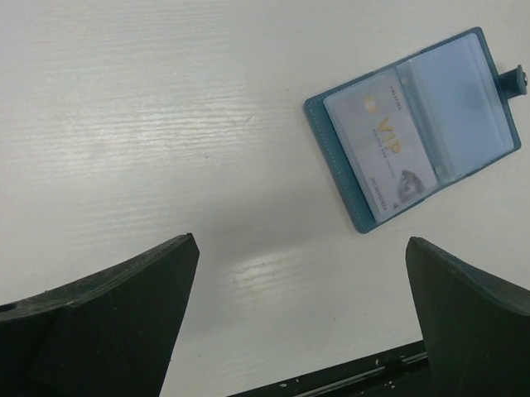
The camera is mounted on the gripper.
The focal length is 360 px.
- How much is the width of the card holder near column 412, row 126?
- Approx. 3.9 in.
- Which item takes up more length in the real world, the card holder near column 412, row 126 or the whitish VIP card near column 368, row 107?
- The card holder.
- So how far away from us is the card holder near column 412, row 126 in this picture?
- Approx. 10.4 in.
